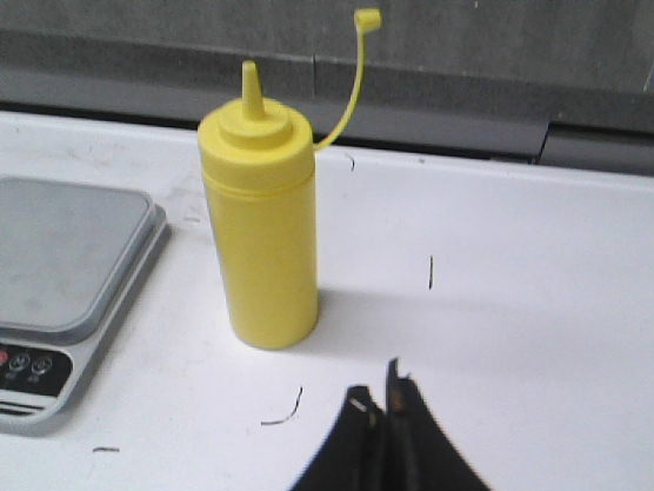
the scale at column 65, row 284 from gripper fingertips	34.7 centimeters
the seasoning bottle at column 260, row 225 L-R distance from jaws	6.7 centimeters left
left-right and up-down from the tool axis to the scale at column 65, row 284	21.2 centimeters left, 7.6 centimeters down
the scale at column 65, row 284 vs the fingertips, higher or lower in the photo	higher
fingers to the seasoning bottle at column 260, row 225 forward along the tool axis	21.1 centimeters
